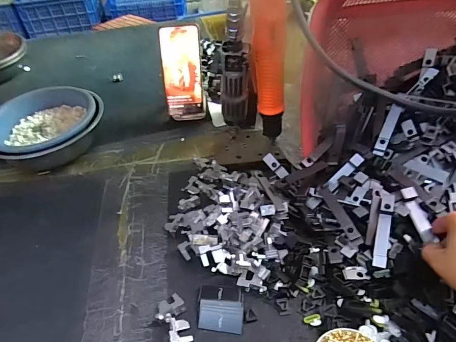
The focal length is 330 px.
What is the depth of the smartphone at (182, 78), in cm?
64.7
